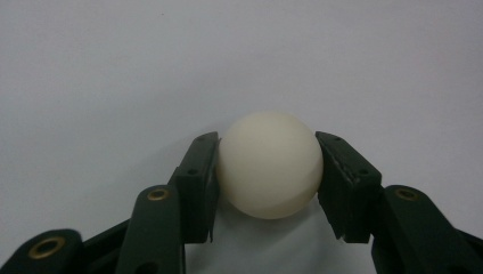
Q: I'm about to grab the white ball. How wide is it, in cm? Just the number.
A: 3
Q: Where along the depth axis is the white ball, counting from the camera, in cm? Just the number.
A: 7
